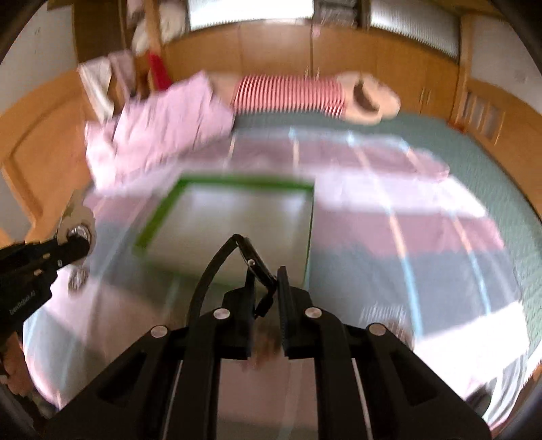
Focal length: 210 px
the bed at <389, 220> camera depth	0.38 metres
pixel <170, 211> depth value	0.39 metres
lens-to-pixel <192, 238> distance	0.38 metres
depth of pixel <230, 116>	0.66 metres
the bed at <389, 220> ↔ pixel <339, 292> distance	0.20 metres
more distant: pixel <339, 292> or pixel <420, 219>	pixel <420, 219>
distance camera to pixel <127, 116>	0.54 metres
